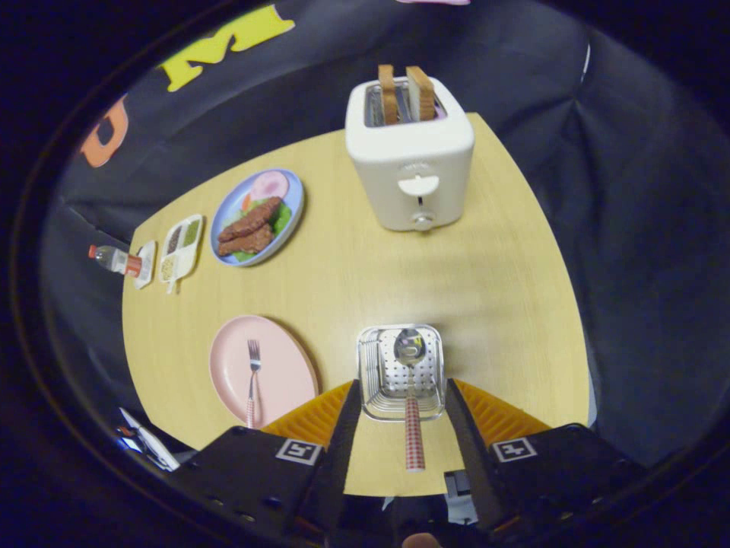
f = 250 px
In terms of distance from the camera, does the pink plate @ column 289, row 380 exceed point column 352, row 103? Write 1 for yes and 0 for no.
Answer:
1
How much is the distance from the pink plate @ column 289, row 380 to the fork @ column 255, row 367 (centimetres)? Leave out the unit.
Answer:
6.4
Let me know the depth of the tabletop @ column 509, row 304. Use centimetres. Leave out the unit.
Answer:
26.6
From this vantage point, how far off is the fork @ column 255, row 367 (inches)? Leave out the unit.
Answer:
12.6
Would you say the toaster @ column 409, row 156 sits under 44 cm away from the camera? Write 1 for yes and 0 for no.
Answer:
1
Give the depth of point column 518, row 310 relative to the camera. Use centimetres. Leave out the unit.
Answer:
26.0
